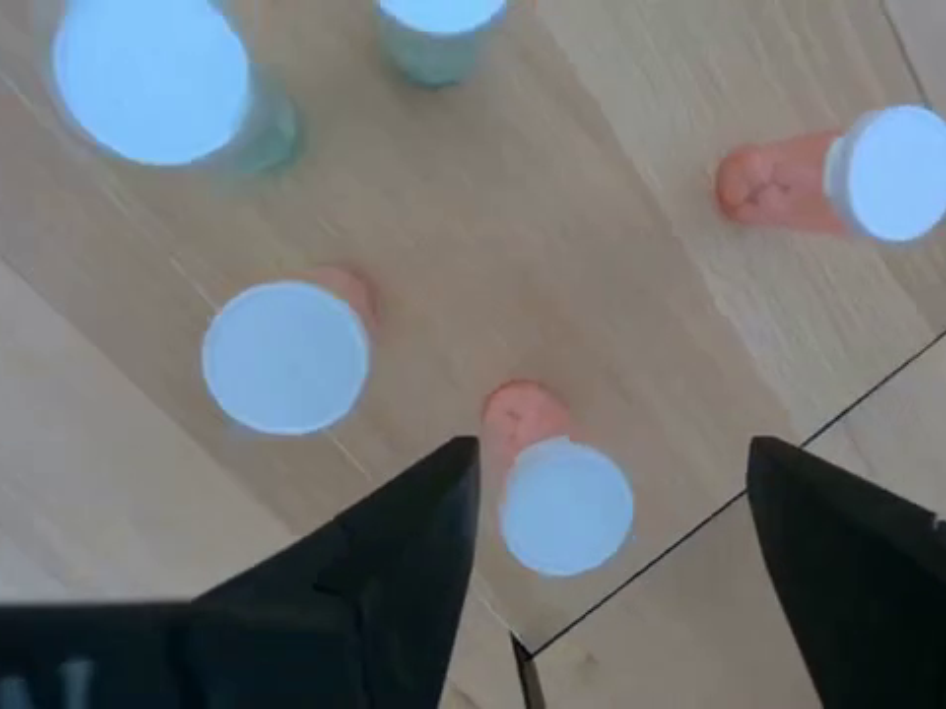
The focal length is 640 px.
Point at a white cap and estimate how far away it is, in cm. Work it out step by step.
Pixel: (286, 337)
Edges: (203, 358), (367, 358)
Apparent span = 367 - 203 = 164 px
Real span ~ 2.5 cm
Distance from the camera = focal length * real span / apparent span = 640 * 2.5 / 164 = 9.8 cm
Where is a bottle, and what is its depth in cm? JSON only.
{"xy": [866, 180], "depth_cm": 12.4}
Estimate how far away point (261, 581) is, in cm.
5.8
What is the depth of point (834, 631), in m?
0.08
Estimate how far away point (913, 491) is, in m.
0.28
